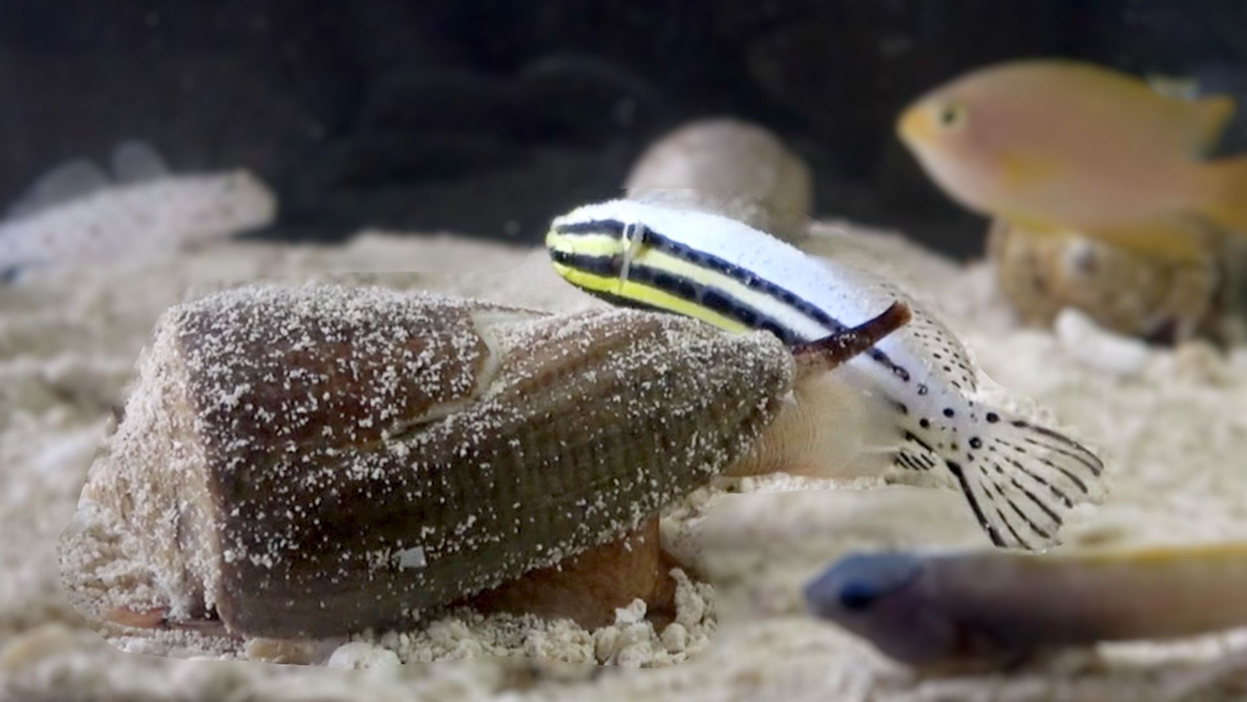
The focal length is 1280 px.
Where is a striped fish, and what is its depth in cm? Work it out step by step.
Pixel: (823, 305)
Opposite edges: (580, 207), (1100, 500)
Size in pixels = sqrt((1100 - 580)^2 + (500 - 207)^2) = 597 px
Physical size ≈ 5.8 cm
Depth = focal length * physical size / size in pixels = 1280 * 5.8 / 597 = 12.4 cm
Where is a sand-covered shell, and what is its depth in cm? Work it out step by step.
Pixel: (402, 446)
Opposite edges: (82, 501), (791, 381)
Size in pixels = sqrt((791 - 82)^2 + (501 - 381)^2) = 719 px
Physical size ≈ 6.4 cm
Depth = focal length * physical size / size in pixels = 1280 * 6.4 / 719 = 11.4 cm
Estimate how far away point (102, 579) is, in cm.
12.5
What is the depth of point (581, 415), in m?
0.115
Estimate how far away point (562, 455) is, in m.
0.114
